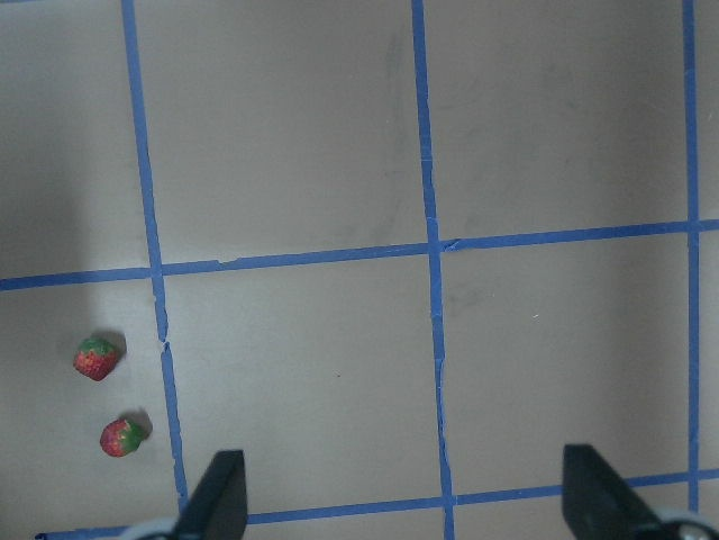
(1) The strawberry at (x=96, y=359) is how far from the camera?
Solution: 43.1 cm.
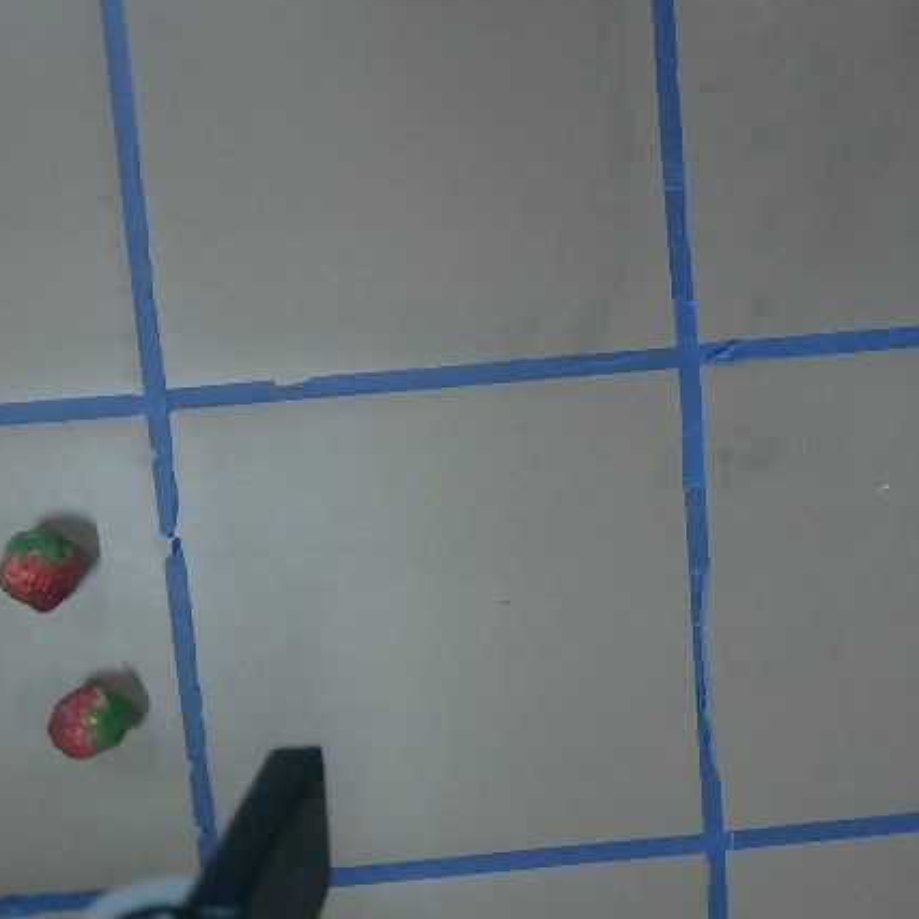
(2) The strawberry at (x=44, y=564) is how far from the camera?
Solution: 43.2 cm.
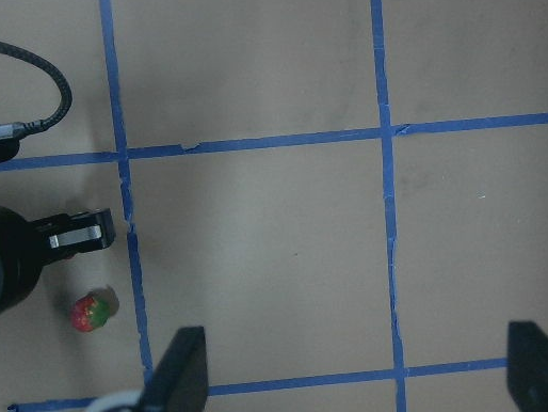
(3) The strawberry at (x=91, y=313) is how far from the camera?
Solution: 44.2 cm.
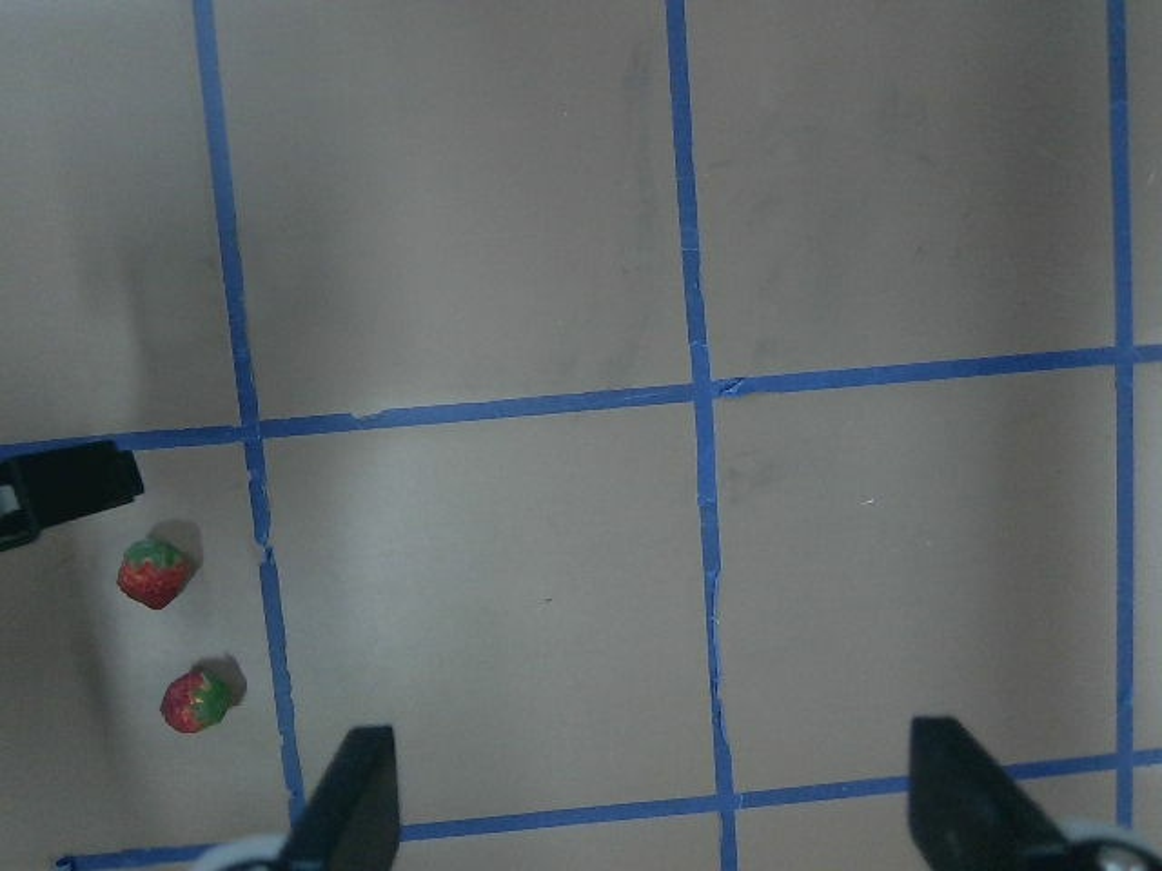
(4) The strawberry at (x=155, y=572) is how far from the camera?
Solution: 42.9 cm.
